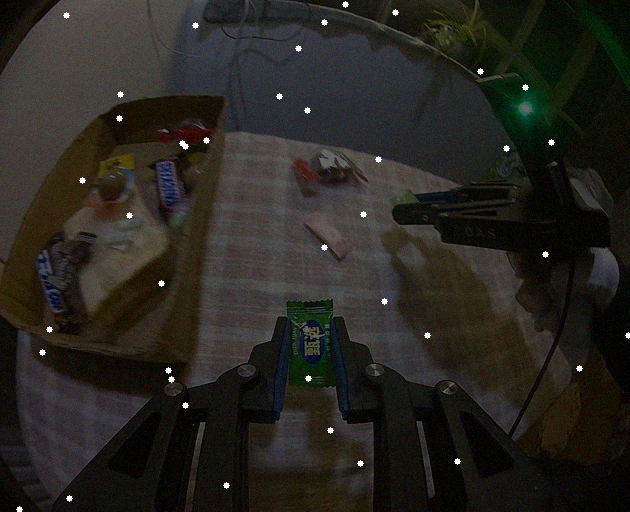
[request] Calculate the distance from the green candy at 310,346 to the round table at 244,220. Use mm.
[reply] 137 mm
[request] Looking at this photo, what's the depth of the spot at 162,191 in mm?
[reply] 175 mm
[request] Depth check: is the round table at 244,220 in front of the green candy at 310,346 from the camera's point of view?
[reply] no
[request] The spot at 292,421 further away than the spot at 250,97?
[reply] no
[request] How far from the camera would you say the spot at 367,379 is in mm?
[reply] 73 mm
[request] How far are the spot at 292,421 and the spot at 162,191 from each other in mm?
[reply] 208 mm
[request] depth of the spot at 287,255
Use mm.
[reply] 201 mm
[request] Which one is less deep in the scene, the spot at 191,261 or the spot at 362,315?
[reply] the spot at 191,261
